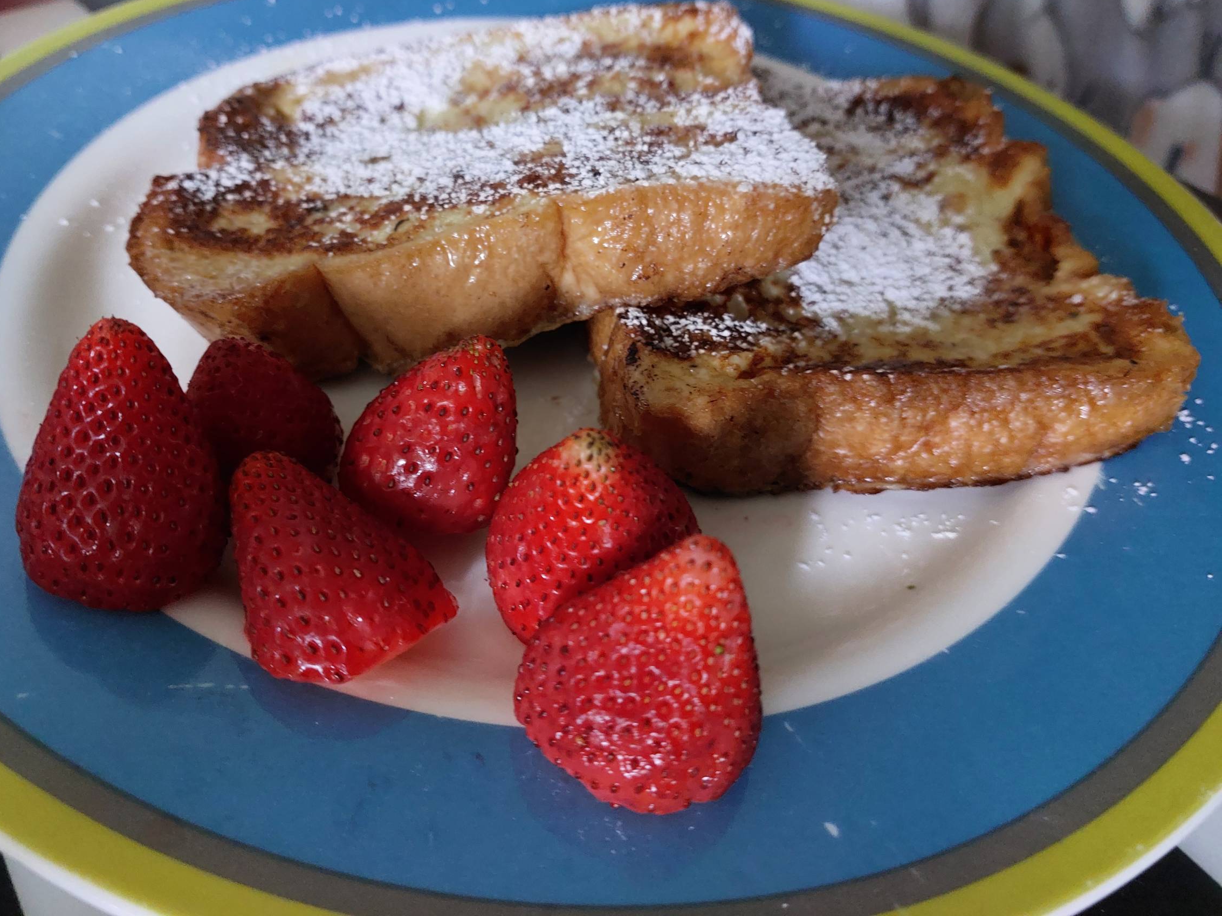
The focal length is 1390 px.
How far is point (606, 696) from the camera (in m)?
0.166
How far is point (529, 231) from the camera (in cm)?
22.6
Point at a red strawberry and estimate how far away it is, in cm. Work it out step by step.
Location: (119, 480)
Edge pixels: (114, 320), (125, 610)
Apparent span = sqrt((125 - 114)^2 + (610 - 320)^2) = 290 px
Real span: about 3.8 cm
Distance = focal length * real span / apparent span = 1390 * 3.8 / 290 = 18.2 cm
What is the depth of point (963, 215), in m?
0.253
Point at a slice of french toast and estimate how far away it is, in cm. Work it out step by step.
Location: (482, 190)
Edge pixels: (129, 251), (808, 140)
Apparent span = sqrt((808 - 129)^2 + (251 - 140)^2) = 688 px
Real span: about 11.8 cm
Distance = focal length * real span / apparent span = 1390 * 11.8 / 688 = 23.8 cm
